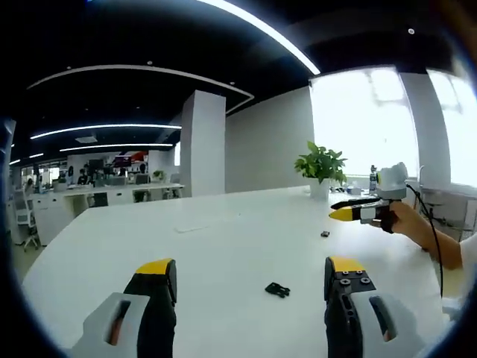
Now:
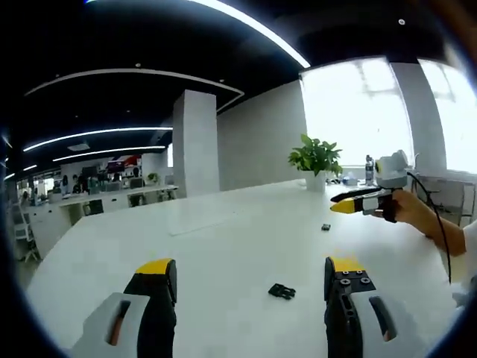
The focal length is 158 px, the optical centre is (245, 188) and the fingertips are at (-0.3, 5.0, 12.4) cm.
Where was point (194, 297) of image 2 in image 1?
[195, 291]
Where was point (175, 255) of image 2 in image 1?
[176, 253]
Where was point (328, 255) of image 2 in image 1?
[328, 256]
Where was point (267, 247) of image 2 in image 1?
[268, 249]
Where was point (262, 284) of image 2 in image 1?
[259, 283]
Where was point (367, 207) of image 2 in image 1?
[365, 216]
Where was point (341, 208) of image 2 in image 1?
[340, 216]
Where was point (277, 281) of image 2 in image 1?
[274, 280]
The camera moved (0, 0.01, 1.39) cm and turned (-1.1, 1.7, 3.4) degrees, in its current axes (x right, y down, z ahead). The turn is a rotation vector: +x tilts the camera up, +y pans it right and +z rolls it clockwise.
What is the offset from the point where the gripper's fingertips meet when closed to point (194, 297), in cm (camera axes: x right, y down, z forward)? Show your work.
Match in image 1: (195, 291)
Lens distortion: too large to triangulate
Estimated depth ≈ 16.2 cm
Right of the camera ≈ -6.6 cm
Down from the camera ≈ 14.1 cm
Offset = (right, down, depth) − fingertips = (-6.6, 14.1, 16.2) − (-0.3, 5.0, 12.4) = (-6.3, 9.1, 3.8) cm
If I closed now, would that point be between the fingertips? no
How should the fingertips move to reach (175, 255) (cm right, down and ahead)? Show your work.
Match in image 1: (176, 253)
Lens distortion: too large to triangulate
Estimated depth ≈ 27.0 cm
Right of the camera ≈ -13.9 cm
Down from the camera ≈ 13.2 cm
Offset = (right, down, depth) − fingertips = (-13.9, 13.2, 27.0) − (-0.3, 5.0, 12.4) = (-13.6, 8.2, 14.6) cm
If I closed now, would that point be between the fingertips? no
